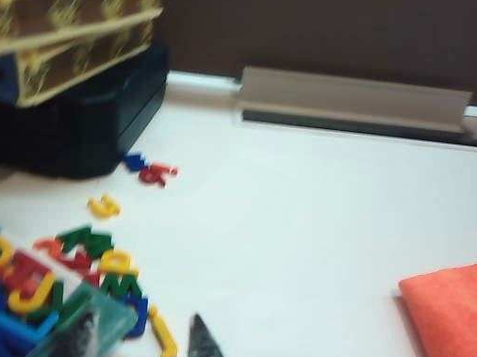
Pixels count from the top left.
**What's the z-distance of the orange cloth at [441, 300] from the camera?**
about 31.0 cm

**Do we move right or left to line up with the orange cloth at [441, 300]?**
right

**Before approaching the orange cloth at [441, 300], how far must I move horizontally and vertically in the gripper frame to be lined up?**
19.3 cm right / 16.0 cm down

